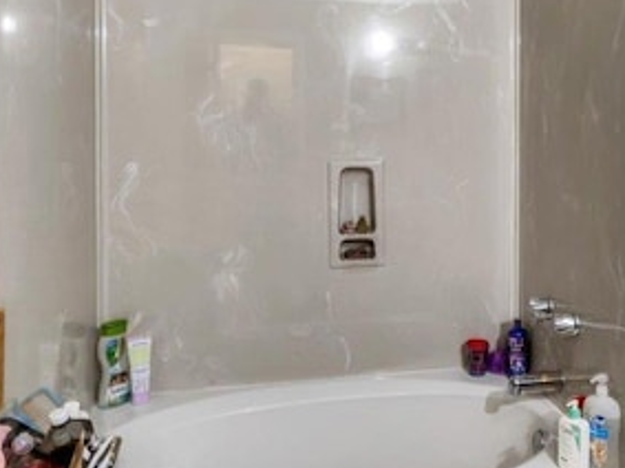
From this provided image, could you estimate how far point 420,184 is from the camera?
2.21 meters

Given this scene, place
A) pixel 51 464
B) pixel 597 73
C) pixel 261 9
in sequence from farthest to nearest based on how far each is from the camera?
pixel 261 9, pixel 597 73, pixel 51 464

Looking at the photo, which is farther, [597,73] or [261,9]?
[261,9]

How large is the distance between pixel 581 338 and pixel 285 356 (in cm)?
97

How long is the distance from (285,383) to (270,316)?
225mm

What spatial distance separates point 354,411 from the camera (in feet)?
7.15

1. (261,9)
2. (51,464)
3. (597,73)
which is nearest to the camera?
(51,464)

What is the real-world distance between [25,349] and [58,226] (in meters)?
0.32

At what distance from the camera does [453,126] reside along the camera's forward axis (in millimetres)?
2185

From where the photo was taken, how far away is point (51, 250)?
67.7 inches

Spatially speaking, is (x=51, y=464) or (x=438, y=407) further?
(x=438, y=407)

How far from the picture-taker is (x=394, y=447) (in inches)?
86.0

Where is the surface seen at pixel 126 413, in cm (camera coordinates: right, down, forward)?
(-51, 51, 213)

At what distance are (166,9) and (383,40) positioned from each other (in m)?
0.69

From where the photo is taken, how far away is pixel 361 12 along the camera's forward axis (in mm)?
2111

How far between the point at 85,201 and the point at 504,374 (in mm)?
1427

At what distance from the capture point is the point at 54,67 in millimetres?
1697

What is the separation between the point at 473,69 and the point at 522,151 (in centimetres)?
33

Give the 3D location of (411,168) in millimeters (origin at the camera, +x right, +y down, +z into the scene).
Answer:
(344, -223, 2199)

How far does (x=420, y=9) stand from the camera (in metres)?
2.11

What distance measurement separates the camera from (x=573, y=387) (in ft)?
5.97

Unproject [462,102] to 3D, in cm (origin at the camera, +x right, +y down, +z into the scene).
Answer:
(52, -45, 217)
